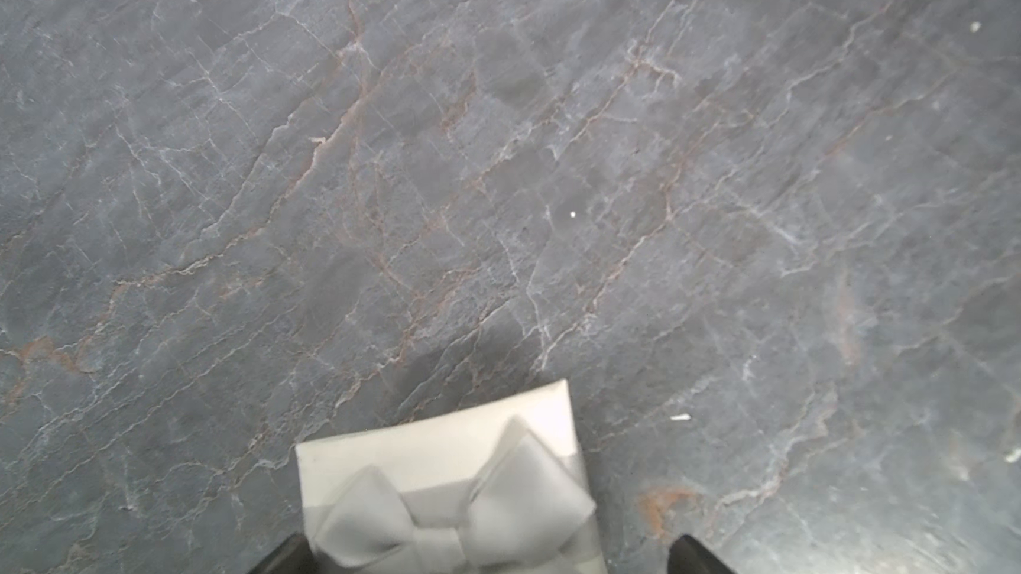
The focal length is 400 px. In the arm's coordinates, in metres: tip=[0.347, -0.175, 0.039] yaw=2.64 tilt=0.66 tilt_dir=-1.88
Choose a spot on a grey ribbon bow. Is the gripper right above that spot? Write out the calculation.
Grey ribbon bow: pixel (529, 507)
Spot straight below the gripper: (493, 546)
Gap right in the picture ≈ 0.010 m
Gap up in the picture ≈ 0.011 m
Picture right, in the arm's axes = (cos(yaw), sin(yaw)) = (cos(2.64), sin(2.64)) = (-0.877, 0.481)
Picture up, in the arm's axes = (-sin(yaw), cos(yaw)) = (-0.481, -0.877)
Move = gap right * picture right + gap up * picture up = 0.010 * (-0.877, 0.481) + 0.011 * (-0.481, -0.877) = (-0.014, -0.005) m
New position = tip + move = (0.347, -0.175) + (-0.014, -0.005) = (0.333, -0.180) m
Distance to move = sqrt((-0.014)^2 + (-0.005)^2) = 0.015 m
Lined up (within 0.02 m)? 0.015 < 0.02, so yes
